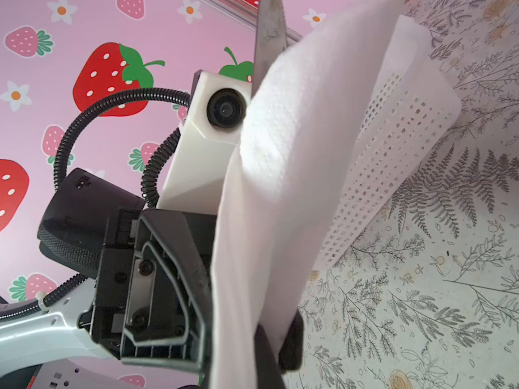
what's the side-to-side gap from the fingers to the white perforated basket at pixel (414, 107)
Right by 184 mm

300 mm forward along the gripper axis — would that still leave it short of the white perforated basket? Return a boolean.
False

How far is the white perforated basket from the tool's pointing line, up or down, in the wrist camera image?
Up by 3 mm

